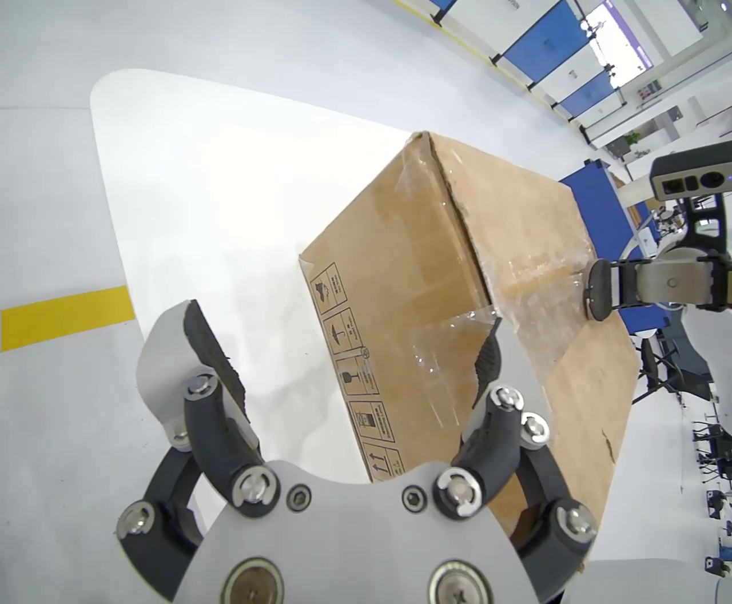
| viewer distance to pixel (x=394, y=115) (cm) | 173 |
| viewer distance to pixel (x=91, y=571) (cm) | 52 |
| viewer distance to pixel (x=309, y=387) (cm) | 23 |
| viewer distance to pixel (x=76, y=406) (cm) | 61 |
